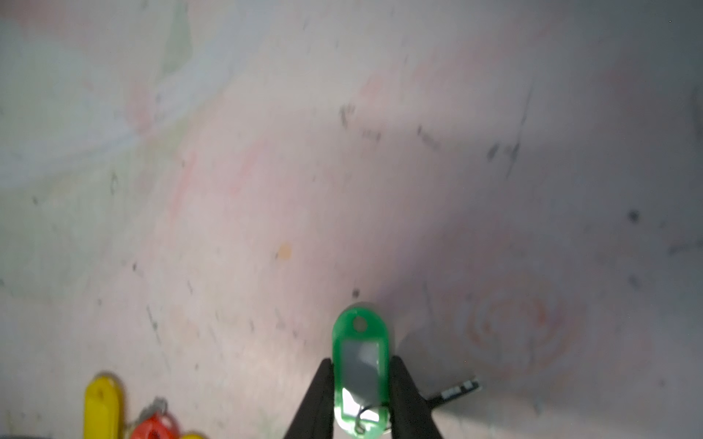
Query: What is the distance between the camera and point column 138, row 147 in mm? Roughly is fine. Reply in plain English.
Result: Around 107 millimeters.
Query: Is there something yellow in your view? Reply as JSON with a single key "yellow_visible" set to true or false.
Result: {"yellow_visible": true}
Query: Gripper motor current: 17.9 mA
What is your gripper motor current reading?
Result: 17.9 mA
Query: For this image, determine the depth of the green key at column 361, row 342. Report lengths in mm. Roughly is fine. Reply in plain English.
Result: Somewhere near 93 millimeters.
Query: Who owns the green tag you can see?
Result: Can't tell from the photo.
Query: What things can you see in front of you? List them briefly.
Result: Green tag, yellow object, red object, dark gripper fingers, marked pale surface.
